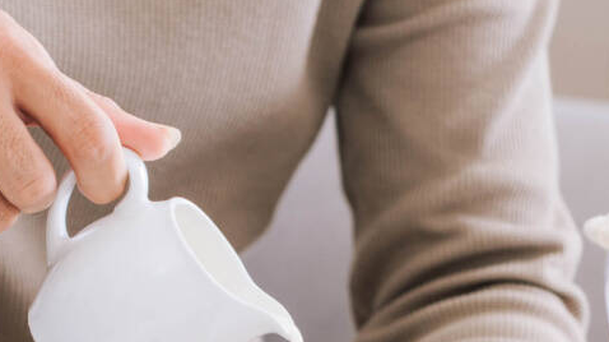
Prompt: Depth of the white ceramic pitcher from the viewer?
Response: 89.6 cm.

